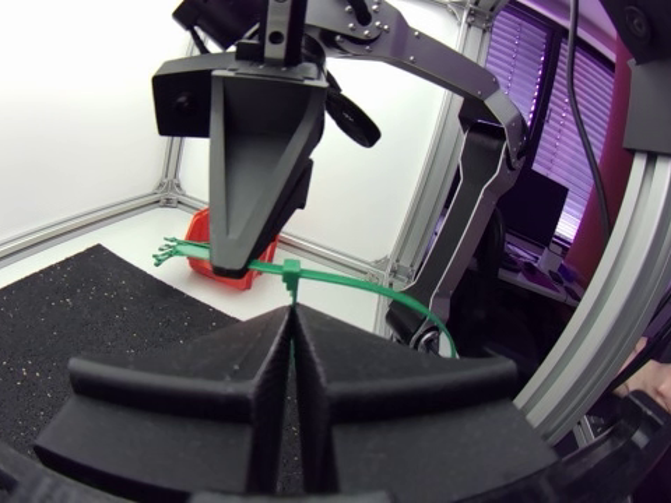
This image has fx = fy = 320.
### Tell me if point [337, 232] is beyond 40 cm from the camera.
yes

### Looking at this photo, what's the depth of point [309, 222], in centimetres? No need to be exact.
86 cm

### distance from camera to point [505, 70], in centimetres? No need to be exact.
196 cm

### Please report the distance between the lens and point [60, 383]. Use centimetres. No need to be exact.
25 cm

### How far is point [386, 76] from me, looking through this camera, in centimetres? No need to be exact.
69 cm

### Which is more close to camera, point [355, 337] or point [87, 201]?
point [355, 337]

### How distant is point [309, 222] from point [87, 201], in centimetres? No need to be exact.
59 cm

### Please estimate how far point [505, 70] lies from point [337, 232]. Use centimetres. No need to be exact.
222 cm

